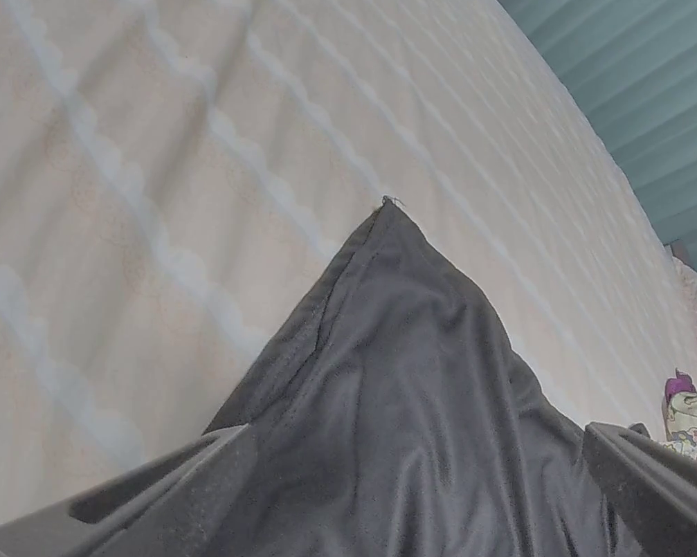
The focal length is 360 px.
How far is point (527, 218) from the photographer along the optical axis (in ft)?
1.283

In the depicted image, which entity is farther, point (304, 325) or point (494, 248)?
point (494, 248)

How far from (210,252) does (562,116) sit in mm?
860

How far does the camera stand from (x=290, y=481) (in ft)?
0.531

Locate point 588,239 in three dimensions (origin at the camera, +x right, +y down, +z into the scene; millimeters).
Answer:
(390, -61, 501)

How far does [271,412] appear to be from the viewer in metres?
0.170

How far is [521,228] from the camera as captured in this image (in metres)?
0.375

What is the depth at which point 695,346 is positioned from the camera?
2.508ft

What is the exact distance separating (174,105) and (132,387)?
15.6 cm

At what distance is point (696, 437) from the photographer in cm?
40.8

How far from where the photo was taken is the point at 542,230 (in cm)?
40.6

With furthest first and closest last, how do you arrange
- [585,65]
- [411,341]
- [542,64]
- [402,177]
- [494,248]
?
[585,65]
[542,64]
[494,248]
[402,177]
[411,341]

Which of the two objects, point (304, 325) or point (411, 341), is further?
point (411, 341)

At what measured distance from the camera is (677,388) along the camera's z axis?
0.507 metres

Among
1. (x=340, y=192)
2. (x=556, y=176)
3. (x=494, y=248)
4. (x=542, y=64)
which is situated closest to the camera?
(x=340, y=192)

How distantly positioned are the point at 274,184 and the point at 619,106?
4.992ft

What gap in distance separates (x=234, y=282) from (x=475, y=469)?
0.191 m

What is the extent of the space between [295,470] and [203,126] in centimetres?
19.5

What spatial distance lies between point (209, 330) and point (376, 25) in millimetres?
378

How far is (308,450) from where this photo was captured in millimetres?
171

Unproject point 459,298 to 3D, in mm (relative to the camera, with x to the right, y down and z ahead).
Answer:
(82, 16, 258)

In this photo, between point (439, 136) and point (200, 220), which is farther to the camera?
point (439, 136)

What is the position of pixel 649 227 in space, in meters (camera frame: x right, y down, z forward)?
(0.992, -0.160, 0.924)
